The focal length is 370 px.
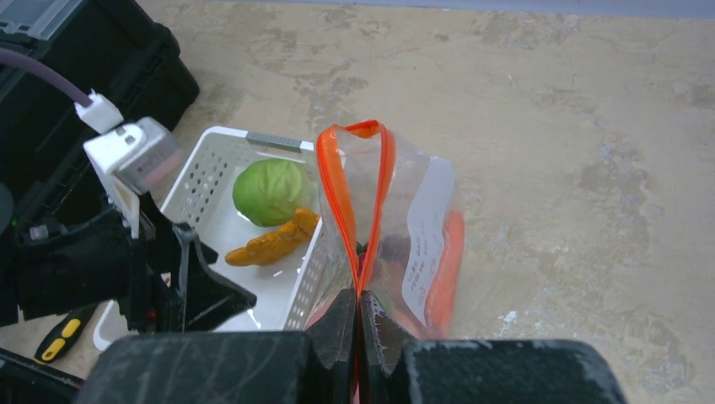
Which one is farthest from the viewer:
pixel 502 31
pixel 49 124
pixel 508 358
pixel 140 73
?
pixel 502 31

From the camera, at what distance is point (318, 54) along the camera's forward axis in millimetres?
638

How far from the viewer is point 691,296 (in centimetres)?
39.2

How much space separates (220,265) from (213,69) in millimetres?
382

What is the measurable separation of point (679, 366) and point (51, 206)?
731mm

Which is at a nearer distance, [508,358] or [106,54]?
[508,358]

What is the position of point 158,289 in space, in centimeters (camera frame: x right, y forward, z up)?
(-14.8, 26.2, -6.0)

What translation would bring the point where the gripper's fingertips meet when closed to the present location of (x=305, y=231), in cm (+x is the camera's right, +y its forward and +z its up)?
(-6.7, 28.9, 0.6)

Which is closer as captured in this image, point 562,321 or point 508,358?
point 508,358

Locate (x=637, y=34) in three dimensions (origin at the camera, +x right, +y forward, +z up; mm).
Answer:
(412, 546, 260)

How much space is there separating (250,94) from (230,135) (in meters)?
0.169

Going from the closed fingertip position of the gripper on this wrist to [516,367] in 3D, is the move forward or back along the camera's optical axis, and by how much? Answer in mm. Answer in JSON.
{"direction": "back", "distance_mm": 114}

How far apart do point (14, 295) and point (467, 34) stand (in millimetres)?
639

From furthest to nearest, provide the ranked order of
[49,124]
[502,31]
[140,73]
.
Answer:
1. [502,31]
2. [140,73]
3. [49,124]

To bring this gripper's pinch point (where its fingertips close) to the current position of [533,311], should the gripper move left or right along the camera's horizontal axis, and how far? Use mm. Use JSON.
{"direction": "right", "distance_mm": 194}

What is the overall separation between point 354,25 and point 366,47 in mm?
62

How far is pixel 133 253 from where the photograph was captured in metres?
0.245

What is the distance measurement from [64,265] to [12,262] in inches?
0.97

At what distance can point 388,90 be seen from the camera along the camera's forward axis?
1.899ft

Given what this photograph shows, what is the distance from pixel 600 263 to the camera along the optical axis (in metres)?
0.421

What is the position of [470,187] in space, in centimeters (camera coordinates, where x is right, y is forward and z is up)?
(14.1, 48.7, 2.6)

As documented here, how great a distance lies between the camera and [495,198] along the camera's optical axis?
476 millimetres

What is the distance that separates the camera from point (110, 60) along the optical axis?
19.13 inches

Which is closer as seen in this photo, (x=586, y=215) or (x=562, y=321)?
(x=562, y=321)

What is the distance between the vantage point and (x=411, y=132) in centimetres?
53.9

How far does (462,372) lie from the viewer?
0.032 meters

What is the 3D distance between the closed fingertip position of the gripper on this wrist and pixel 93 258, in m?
0.203
